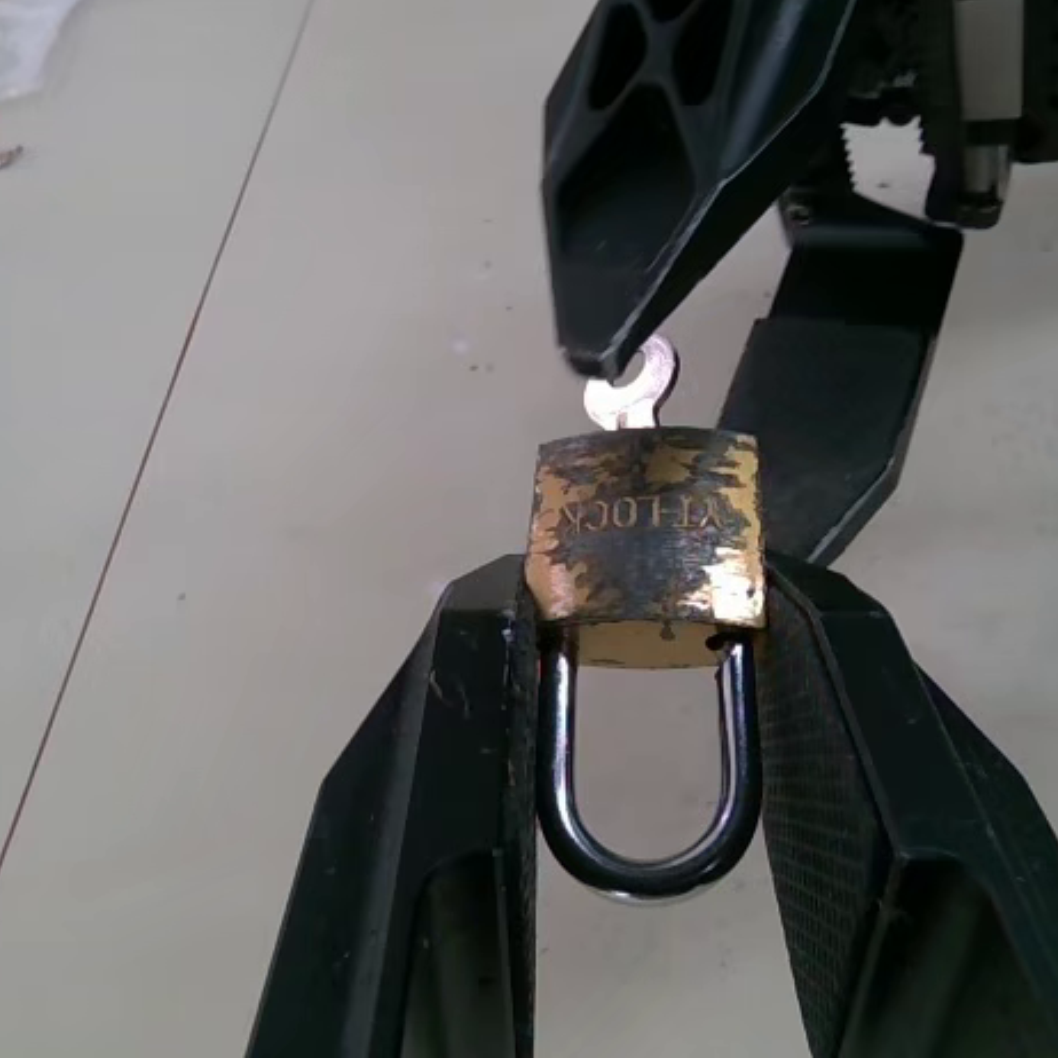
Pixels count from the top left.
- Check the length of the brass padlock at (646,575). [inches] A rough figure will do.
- 2 in
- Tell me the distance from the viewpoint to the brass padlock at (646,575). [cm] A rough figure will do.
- 9 cm
